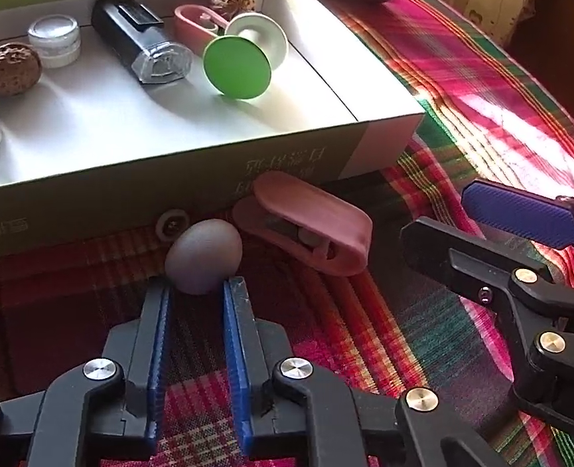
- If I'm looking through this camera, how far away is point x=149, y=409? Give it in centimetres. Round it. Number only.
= 7
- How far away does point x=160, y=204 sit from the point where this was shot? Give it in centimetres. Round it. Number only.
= 13
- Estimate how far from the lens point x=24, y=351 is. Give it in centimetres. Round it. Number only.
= 10
